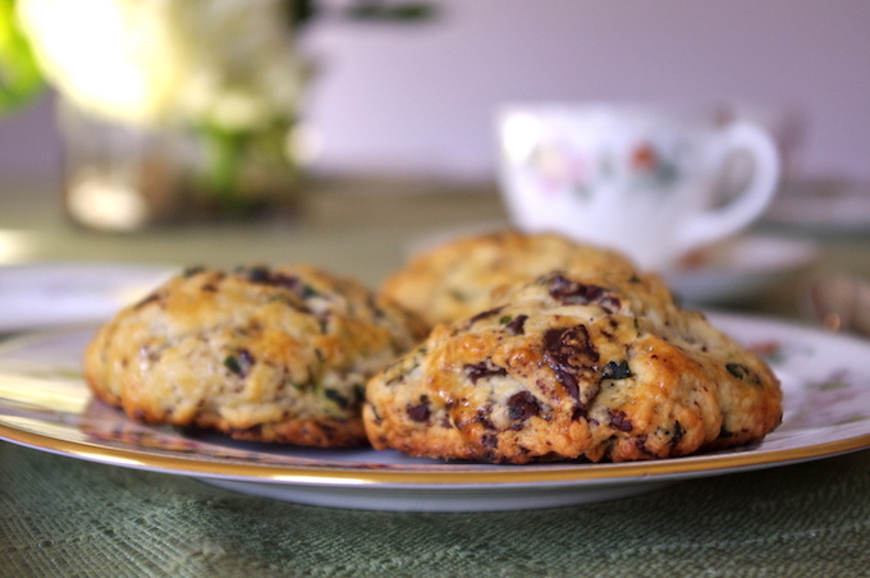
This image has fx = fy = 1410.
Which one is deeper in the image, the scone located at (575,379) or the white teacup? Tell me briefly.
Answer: The white teacup, by depth.
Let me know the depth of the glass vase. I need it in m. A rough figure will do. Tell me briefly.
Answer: 0.61 meters, roughly.
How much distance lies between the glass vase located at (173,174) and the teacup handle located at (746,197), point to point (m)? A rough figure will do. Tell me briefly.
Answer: Looks like 0.25 meters.
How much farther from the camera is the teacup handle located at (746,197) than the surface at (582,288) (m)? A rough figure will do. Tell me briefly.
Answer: Close to 0.18 meters.
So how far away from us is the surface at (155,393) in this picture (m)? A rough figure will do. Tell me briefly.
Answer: Roughly 0.33 meters.
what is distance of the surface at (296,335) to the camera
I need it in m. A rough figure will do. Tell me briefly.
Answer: That's 0.33 meters.
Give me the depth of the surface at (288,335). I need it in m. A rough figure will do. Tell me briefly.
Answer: It's about 0.33 meters away.
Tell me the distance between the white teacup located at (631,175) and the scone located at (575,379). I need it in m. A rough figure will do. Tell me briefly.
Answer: ~0.20 meters
